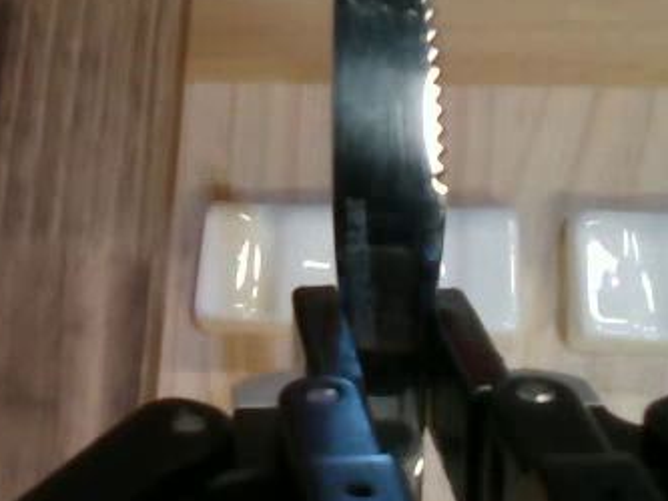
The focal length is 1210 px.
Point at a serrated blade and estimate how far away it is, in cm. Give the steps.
Location: (388, 157)
Edges: (334, 86), (439, 85)
Span in the image = sqrt((439 - 334)^2 + (86 - 85)^2) = 105 px
Actual span: about 1.4 cm
Distance = focal length * actual span / span in the image = 1210 * 1.4 / 105 = 16.1 cm
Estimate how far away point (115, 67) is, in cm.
33.8
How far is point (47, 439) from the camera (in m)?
0.314
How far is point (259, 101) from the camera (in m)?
0.443
